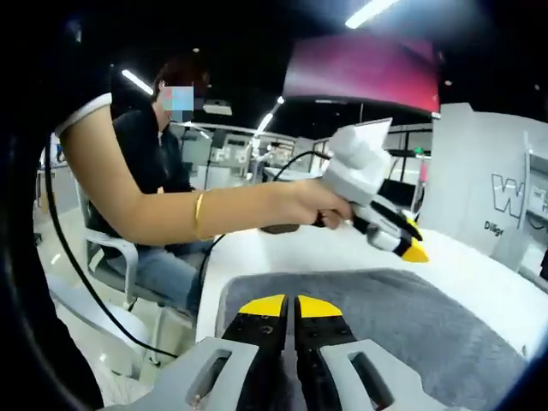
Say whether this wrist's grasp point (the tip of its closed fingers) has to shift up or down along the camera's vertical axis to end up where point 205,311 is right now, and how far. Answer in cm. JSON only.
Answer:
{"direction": "down", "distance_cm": 3.6}

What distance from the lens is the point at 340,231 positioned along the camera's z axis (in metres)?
0.499

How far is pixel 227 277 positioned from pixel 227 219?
0.233 ft

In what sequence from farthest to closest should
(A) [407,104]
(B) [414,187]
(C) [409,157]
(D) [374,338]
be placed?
(C) [409,157]
(B) [414,187]
(A) [407,104]
(D) [374,338]

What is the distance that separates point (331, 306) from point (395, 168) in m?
4.226

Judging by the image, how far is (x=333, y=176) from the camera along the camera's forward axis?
0.661 ft

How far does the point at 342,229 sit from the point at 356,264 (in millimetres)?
219

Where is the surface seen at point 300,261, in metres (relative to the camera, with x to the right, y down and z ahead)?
(0.026, 0.077, 0.283)

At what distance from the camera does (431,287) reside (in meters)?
0.235

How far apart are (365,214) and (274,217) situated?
0.362 feet

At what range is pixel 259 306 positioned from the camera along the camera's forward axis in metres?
0.092

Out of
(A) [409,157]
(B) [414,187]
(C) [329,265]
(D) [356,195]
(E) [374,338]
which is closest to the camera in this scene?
(E) [374,338]

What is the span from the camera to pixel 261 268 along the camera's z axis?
242 millimetres

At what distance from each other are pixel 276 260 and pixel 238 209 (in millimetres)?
110

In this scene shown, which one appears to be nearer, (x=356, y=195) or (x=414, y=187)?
(x=356, y=195)

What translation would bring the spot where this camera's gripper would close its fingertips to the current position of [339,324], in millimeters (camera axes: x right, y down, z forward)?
(15, -2, -56)

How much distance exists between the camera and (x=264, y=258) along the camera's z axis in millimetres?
272

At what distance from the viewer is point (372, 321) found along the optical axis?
160 mm

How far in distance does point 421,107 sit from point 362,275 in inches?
21.47

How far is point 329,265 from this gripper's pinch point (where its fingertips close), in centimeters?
17.5

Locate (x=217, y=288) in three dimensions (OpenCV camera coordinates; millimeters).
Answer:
(-73, 83, 178)

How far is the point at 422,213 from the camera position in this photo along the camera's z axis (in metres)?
2.071

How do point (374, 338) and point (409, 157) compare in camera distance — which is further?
point (409, 157)

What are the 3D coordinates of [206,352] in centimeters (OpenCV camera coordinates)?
(-2.8, 5.1, 4.8)

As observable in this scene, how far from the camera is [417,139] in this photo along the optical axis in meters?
2.717

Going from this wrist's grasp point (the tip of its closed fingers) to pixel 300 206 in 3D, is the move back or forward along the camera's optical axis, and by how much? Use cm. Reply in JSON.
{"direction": "forward", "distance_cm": 8.4}
